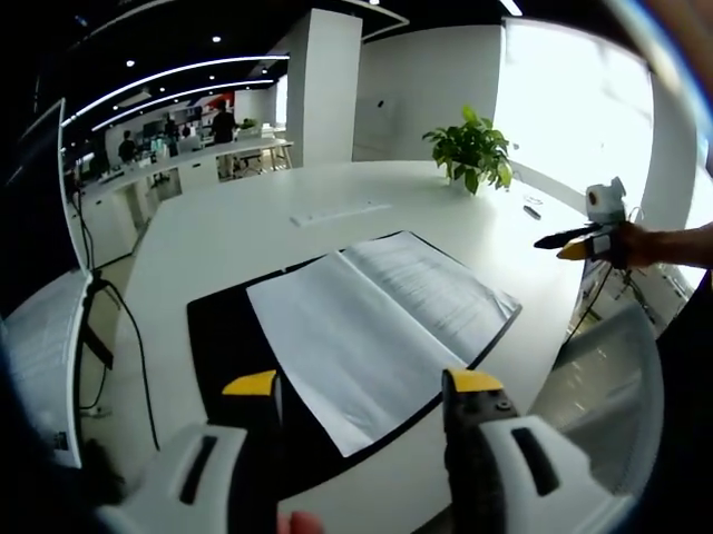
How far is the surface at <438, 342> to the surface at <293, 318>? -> It comes to 19.7 centimetres.
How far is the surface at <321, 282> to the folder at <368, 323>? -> It comes to 10.9 centimetres.
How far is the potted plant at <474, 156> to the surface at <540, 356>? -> It comes to 75.3 centimetres.
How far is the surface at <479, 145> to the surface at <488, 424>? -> It comes to 94.8 centimetres.
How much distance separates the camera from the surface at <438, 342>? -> 28.2 centimetres from the camera.
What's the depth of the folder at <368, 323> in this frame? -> Somewhere near 30.8 centimetres.
